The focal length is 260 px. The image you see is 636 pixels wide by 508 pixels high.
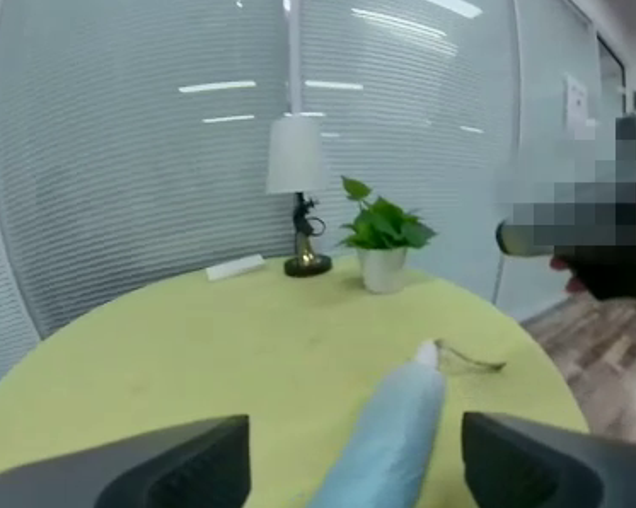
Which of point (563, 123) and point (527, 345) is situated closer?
point (527, 345)

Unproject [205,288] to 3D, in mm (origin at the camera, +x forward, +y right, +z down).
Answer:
(631, -285, 83)

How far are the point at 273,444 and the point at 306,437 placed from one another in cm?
3.3

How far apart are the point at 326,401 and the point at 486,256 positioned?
1323 mm

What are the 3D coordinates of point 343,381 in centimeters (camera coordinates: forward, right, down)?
(28.2, 2.8, 15.1)

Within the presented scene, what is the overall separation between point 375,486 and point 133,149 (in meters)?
0.959

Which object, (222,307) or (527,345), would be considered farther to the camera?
(222,307)

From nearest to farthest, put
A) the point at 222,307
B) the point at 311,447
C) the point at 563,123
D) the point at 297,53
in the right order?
1. the point at 311,447
2. the point at 222,307
3. the point at 297,53
4. the point at 563,123

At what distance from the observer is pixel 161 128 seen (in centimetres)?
71.1

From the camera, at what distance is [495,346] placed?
0.982 ft

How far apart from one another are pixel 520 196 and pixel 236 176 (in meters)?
1.418

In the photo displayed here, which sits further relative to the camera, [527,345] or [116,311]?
[116,311]

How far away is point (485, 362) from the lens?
27.0cm

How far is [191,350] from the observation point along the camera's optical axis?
0.380 metres

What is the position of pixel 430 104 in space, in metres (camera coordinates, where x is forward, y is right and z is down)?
(0.904, 0.425, -0.607)

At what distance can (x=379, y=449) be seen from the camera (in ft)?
0.483

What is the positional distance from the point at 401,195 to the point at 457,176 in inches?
12.05

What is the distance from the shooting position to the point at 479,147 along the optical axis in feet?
3.326

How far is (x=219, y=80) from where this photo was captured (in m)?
0.719

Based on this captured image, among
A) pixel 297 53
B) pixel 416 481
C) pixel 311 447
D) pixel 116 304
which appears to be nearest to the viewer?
pixel 416 481

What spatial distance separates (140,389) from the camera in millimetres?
298

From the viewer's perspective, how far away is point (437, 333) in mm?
353

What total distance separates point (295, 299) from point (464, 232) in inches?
38.55
